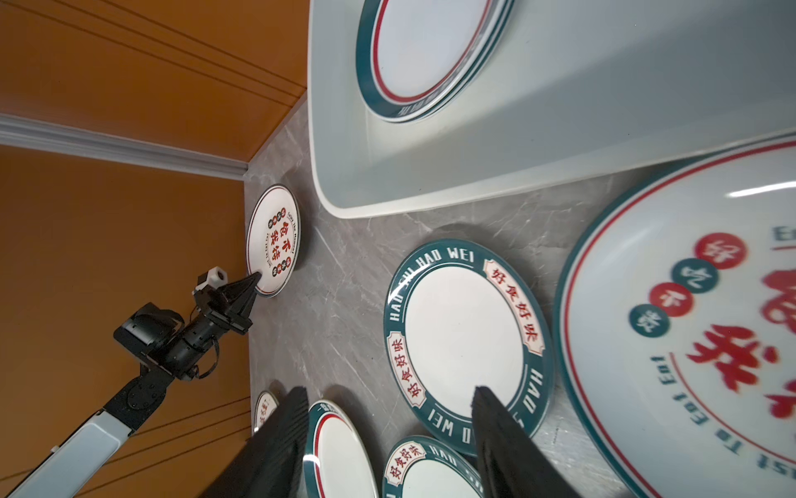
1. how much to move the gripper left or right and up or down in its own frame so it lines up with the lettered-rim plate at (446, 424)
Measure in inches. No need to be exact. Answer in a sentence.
To center the lettered-rim plate at (446, 424) on the tool axis, the gripper moves 2in to the right and 7in down.
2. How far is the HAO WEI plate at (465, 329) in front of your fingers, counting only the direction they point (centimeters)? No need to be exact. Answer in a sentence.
In the gripper's forward direction, the gap from the tips to the HAO WEI plate at (465, 329) measures 14cm.
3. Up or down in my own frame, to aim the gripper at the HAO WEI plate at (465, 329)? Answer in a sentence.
In the gripper frame, pointing straight at the HAO WEI plate at (465, 329) requires the gripper to move down.
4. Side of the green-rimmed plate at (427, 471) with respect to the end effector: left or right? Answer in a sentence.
In this image, the green-rimmed plate at (427, 471) sits on the gripper's right.
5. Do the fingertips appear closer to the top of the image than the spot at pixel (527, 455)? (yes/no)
Yes.
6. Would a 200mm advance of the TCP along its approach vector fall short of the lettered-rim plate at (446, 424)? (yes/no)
no
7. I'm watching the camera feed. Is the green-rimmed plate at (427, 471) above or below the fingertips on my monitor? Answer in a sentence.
In the image, the green-rimmed plate at (427, 471) is below the fingertips.
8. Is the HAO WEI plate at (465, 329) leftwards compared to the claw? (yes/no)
no
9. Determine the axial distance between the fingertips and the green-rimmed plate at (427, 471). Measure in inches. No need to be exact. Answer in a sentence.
Measured along the approach axis, the fingertips are short of the green-rimmed plate at (427, 471) by 4in.
